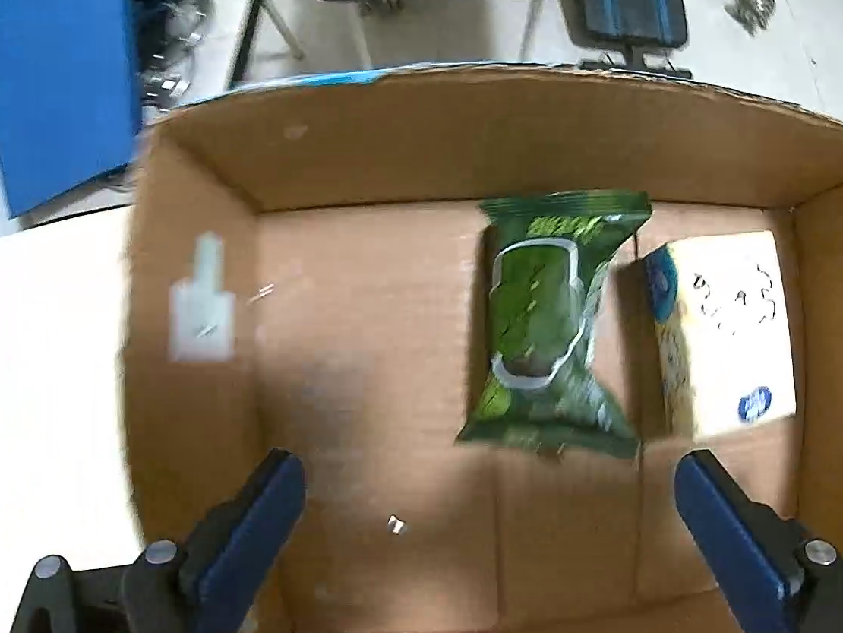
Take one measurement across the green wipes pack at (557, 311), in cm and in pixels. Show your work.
Physical size ~ 11.9 cm
Edges: (548, 452), (565, 192)
Apparent size = sqrt((565 - 548)**2 + (452 - 192)**2) = 261 px
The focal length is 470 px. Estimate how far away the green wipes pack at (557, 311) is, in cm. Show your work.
Depth = focal length * physical size / apparent size = 470 * 11.9 / 261 = 21.4 cm
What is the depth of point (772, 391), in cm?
20.4
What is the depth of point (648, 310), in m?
0.247
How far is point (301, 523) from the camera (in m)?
0.228
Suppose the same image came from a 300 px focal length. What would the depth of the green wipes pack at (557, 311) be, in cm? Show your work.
Depth = focal length * physical size / apparent size = 300 * 11.9 / 261 = 13.7 cm
